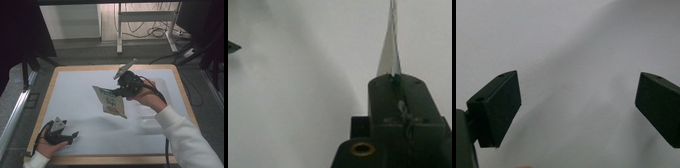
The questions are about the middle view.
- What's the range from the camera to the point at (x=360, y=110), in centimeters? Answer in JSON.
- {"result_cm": 31.9}
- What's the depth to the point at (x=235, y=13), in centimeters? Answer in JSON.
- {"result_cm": 37.3}
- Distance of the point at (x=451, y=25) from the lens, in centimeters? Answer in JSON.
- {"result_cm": 35.0}
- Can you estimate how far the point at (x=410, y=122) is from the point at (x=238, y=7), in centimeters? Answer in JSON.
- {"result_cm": 33.8}
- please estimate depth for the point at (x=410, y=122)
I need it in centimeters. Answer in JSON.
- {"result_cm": 8.5}
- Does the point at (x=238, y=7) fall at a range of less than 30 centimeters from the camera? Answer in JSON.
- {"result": false}
